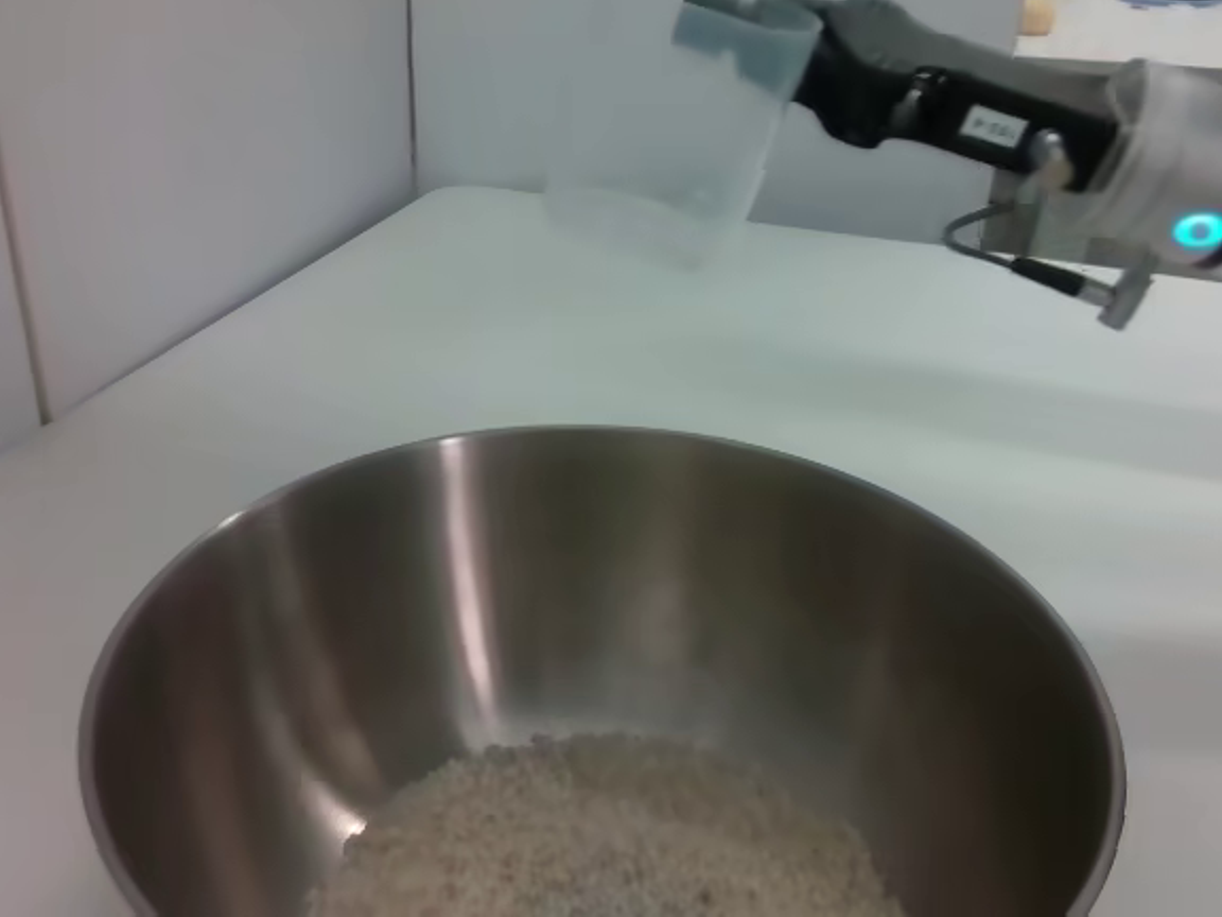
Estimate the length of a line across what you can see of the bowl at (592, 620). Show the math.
Actual span ≈ 22.1 cm
Opposite edges: (94, 671), (1095, 671)
Apparent span = 1095 − 94 = 1001 px
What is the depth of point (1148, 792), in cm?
38.0
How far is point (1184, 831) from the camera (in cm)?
36.7
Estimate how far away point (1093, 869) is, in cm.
23.5
